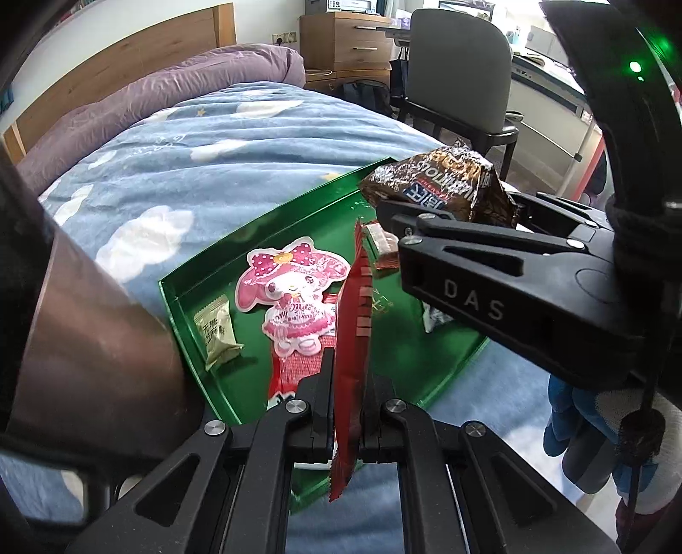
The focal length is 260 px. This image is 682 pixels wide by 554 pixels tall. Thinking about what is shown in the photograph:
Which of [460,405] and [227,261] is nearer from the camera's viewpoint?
[460,405]

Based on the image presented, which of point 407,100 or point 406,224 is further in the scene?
point 407,100

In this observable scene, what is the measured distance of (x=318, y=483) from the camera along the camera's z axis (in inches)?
5.57

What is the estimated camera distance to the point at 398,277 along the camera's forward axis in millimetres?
235

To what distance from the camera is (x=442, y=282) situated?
72 mm

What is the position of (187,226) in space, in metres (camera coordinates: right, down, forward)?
(-0.181, -0.073, 0.263)

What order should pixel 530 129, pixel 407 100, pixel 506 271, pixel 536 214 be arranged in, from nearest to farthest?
pixel 506 271 < pixel 536 214 < pixel 407 100 < pixel 530 129

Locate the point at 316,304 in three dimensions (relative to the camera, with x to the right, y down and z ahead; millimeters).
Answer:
(-21, 13, 211)

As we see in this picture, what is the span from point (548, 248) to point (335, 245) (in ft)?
0.674

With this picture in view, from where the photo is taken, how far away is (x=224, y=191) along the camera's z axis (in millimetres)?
294

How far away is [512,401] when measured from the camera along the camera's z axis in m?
0.167

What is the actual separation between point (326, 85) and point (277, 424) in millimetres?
1621

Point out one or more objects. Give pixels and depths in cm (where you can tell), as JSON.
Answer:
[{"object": "green tray", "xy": [200, 273], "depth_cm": 22.5}, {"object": "brown metallic cylinder", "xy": [94, 350]}, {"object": "small tan sachet", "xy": [218, 328], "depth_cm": 18.4}, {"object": "red snack packet", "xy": [354, 324], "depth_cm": 6.8}, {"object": "pink cartoon packet", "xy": [290, 294], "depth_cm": 21.1}]

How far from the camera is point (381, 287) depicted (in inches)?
9.03

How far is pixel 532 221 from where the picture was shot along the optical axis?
0.382 feet

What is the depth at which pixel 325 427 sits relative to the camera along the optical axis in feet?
0.229

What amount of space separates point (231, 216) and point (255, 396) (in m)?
0.197

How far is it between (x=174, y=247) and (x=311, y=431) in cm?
26.6
